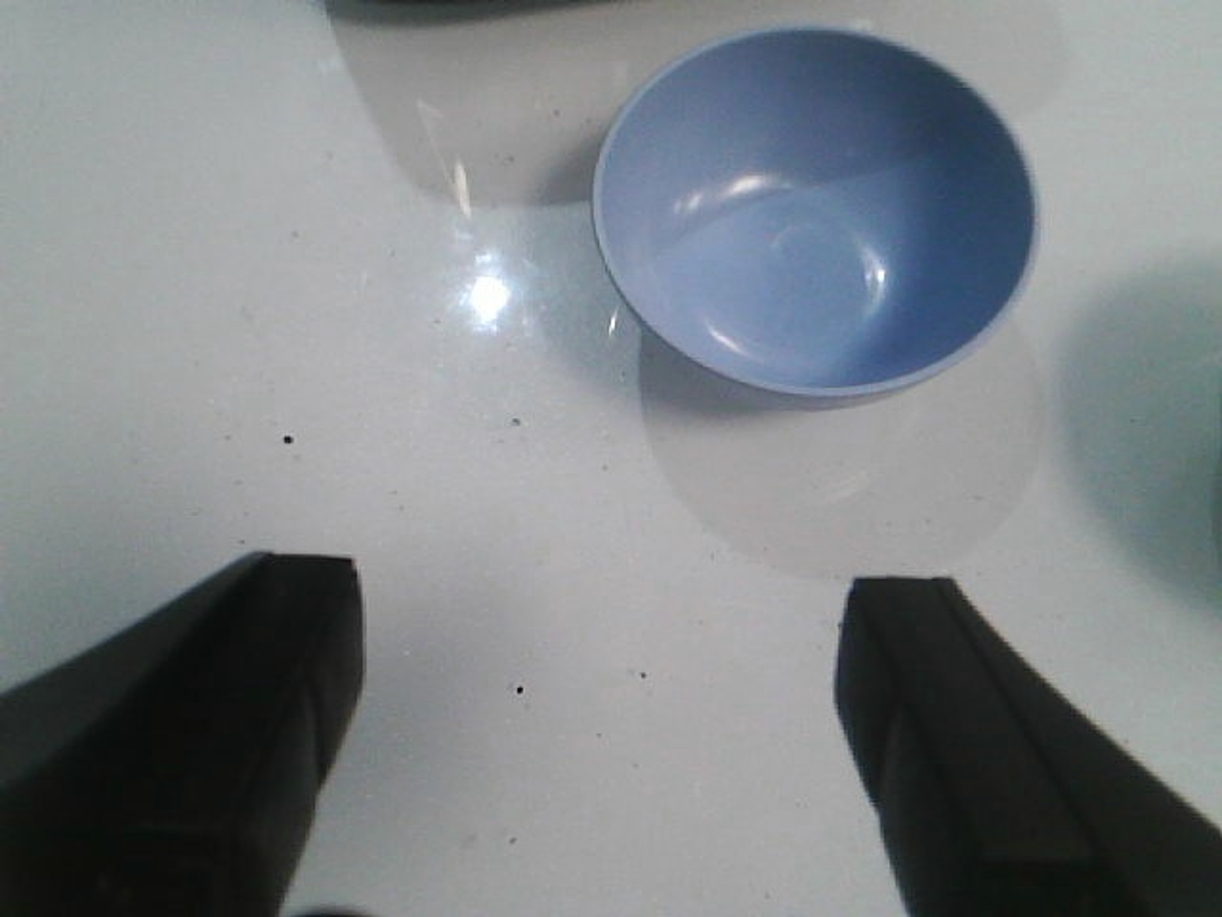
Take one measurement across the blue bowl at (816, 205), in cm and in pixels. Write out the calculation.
Real span: about 13.1 cm
Opposite edges: (594, 182), (1031, 241)
Span in the image = sqrt((1031 - 594)^2 + (241 - 182)^2) = 441 px
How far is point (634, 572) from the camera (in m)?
0.298
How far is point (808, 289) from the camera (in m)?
0.331
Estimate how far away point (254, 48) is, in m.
0.387
